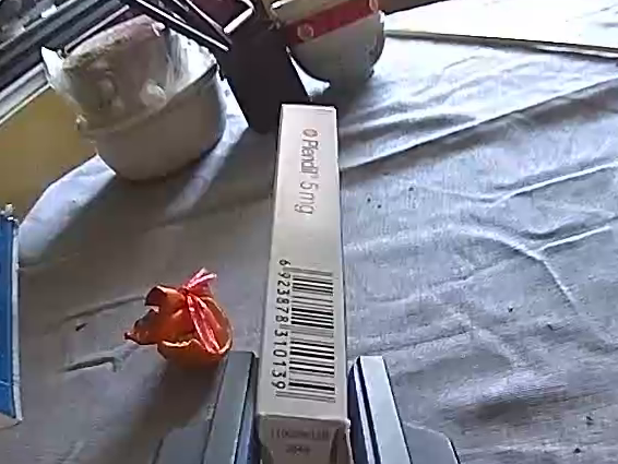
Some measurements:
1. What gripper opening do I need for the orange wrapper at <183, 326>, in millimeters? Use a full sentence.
The width across the orange wrapper at <183, 326> works out to 62mm.
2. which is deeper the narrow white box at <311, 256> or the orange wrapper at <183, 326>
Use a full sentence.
When the narrow white box at <311, 256> and the orange wrapper at <183, 326> are compared by camera distance, the farther is the orange wrapper.
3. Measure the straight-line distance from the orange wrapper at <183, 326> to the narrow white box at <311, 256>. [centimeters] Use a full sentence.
A string stretched from the orange wrapper at <183, 326> to the narrow white box at <311, 256> would measure 32.1cm.
